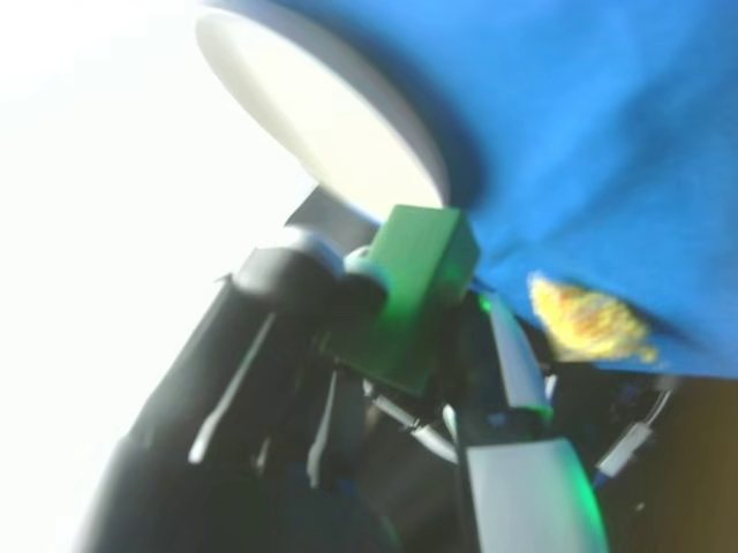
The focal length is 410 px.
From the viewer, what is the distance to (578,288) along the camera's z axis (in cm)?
20.6

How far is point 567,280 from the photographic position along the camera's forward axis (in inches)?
8.08

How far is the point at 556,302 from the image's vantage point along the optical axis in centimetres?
21.0
